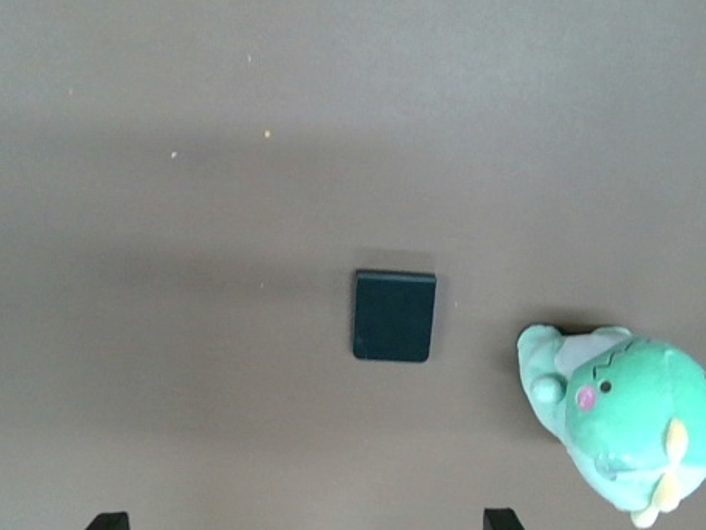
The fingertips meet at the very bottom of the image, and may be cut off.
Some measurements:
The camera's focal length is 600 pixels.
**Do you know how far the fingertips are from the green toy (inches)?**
11.9 inches

